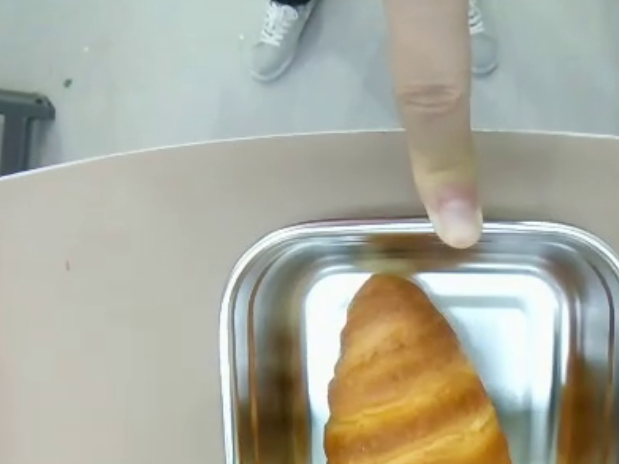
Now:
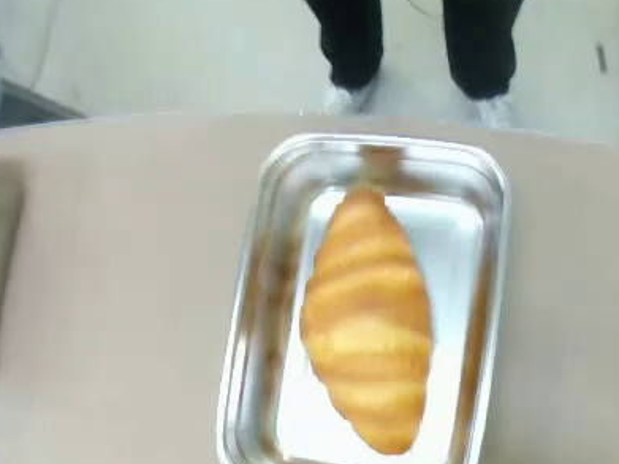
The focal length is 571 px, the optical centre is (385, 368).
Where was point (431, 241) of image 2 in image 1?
[491, 332]
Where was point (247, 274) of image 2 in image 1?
out of view
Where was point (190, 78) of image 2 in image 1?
[111, 19]
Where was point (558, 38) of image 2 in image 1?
out of view
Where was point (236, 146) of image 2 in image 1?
[168, 204]
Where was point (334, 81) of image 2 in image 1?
out of view
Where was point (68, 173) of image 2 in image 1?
out of view
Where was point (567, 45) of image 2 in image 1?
out of view
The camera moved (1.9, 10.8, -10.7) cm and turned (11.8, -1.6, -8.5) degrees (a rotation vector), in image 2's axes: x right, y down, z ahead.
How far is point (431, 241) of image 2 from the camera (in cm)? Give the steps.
Match in image 1: (491, 332)
Lens distortion: small
With the camera's turn undone = (491, 332) rotated by (-11.8, 1.6, 8.5) degrees = (504, 468)
Parallax in y = 468 - 241 = 227 px
Pixels from centre = 468 - 368 = 100 px
Depth = (focal length × move down - pixels from centre × move ahead) / parallax = (571 × 10.8 - 100 × (-10.7)) / 227 = (6166.8 - (-1070)) / 227 = 7236.8 / 227 = 31.9 cm
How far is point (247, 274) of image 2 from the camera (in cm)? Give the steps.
Match in image 1: out of view, so can't triangulate
Estimated depth ≈ 27.7 cm
